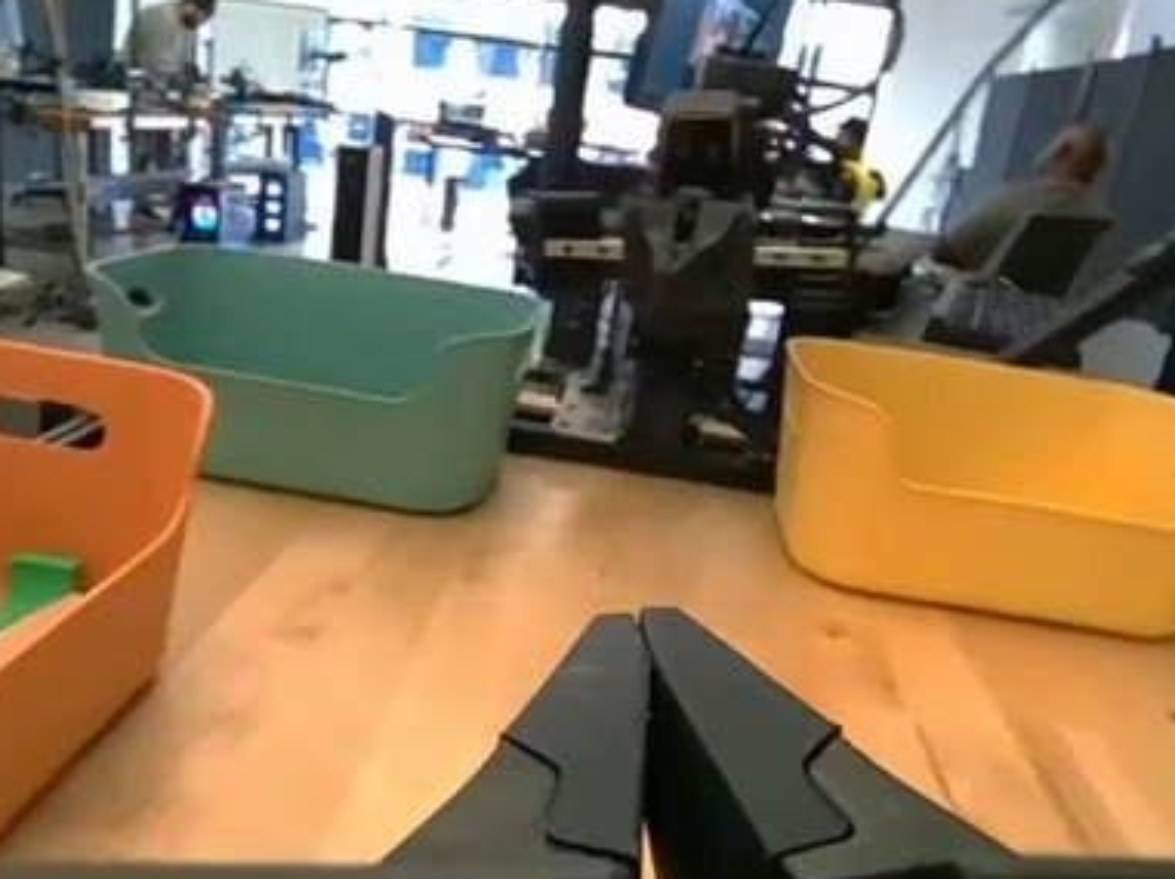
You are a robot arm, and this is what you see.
Is the teal bin near (356, 362) narrow enough to fit between the fingers when they open to 50cm? yes
Please say which way the teal bin near (356, 362) must be moved horizontally for it to be centred in this photo. right
